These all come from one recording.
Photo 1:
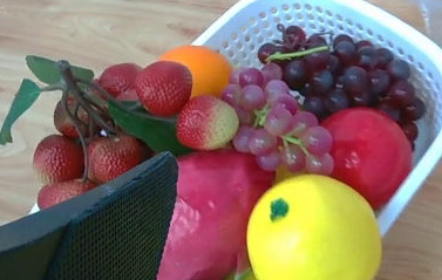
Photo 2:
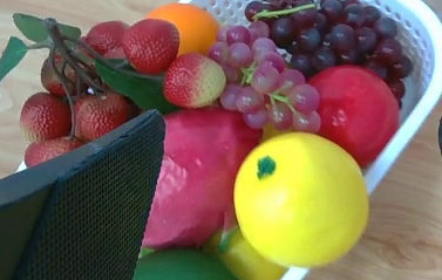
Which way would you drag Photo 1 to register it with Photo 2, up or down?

up

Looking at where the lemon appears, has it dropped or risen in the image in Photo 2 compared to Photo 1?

risen

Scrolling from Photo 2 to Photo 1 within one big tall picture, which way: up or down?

up

